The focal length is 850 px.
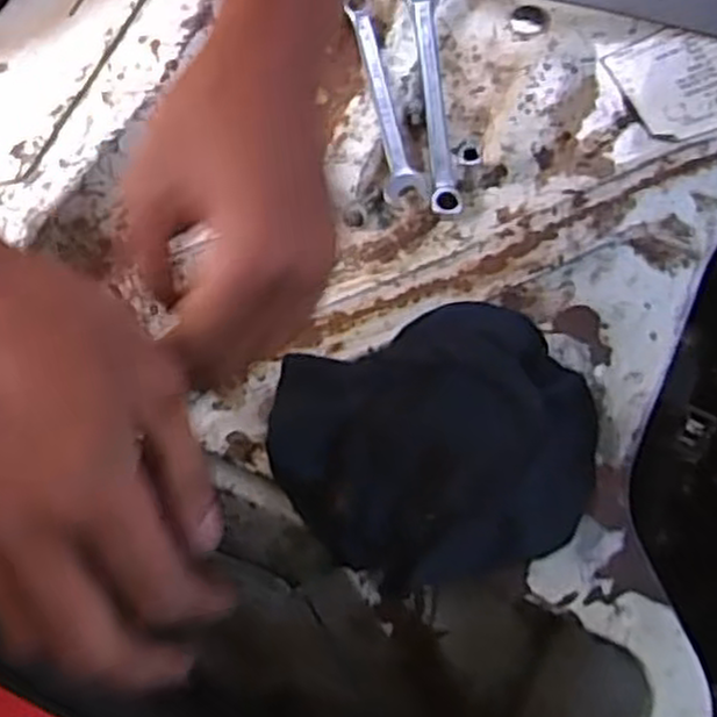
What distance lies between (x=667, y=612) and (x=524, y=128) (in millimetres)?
249

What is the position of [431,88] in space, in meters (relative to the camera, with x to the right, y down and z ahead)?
(0.040, -0.148, 0.473)

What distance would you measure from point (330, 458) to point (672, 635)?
16.7cm

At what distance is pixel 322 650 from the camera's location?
1.515ft

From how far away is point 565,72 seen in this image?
1.541 feet

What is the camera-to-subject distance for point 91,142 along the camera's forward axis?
438mm

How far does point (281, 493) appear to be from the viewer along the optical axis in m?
0.42

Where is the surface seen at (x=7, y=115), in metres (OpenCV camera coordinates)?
(-0.195, -0.135, 0.459)

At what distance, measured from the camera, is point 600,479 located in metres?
0.41

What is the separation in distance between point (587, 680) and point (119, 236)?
0.34 metres

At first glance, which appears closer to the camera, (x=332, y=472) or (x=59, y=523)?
(x=59, y=523)

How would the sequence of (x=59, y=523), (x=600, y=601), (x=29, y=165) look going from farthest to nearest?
(x=29, y=165)
(x=600, y=601)
(x=59, y=523)

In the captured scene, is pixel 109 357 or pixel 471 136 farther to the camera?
pixel 471 136

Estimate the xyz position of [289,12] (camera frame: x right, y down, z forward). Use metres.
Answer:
(-0.026, -0.128, 0.313)

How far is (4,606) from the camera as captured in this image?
28.0 centimetres

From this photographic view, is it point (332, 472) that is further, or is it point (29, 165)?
point (29, 165)

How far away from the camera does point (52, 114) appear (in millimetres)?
445

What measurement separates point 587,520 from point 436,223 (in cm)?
16.7

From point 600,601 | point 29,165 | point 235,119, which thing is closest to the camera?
point 235,119

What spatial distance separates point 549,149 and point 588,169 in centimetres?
2.4

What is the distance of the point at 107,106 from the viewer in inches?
17.50

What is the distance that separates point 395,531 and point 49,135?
27.3 centimetres

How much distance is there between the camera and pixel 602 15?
0.48m
